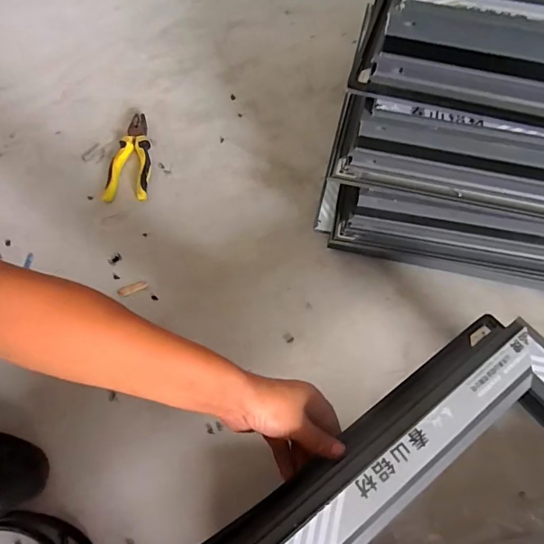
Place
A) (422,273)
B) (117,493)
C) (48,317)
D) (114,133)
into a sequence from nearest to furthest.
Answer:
(48,317) < (117,493) < (422,273) < (114,133)

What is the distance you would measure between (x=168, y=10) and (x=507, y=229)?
834 mm

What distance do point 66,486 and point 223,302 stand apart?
0.919ft

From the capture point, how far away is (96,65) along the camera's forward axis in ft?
2.74

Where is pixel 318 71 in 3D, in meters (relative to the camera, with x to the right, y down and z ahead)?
(0.090, -0.390, 0.799)

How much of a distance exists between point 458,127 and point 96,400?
50.5 cm

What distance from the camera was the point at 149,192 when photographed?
2.214 ft

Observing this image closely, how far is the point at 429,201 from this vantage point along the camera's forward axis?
46.8 cm

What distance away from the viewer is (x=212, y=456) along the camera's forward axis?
1.579 ft

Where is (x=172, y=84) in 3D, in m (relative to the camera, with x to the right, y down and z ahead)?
(-0.196, -0.368, 0.805)

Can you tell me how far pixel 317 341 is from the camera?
545mm

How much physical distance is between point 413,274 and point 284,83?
0.46 m

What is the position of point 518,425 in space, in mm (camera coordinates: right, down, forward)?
(301, 187, 501)

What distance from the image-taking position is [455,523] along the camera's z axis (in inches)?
17.19

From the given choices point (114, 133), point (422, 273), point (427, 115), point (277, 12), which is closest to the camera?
point (427, 115)

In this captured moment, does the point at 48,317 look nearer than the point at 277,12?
Yes

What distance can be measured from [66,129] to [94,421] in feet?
1.73

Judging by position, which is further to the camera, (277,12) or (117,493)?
(277,12)

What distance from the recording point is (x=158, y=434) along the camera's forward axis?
0.49 metres

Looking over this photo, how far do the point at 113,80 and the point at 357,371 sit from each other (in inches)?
28.37

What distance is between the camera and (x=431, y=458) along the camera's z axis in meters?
0.33

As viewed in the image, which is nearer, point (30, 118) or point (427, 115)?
point (427, 115)

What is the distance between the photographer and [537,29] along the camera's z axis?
35.9cm
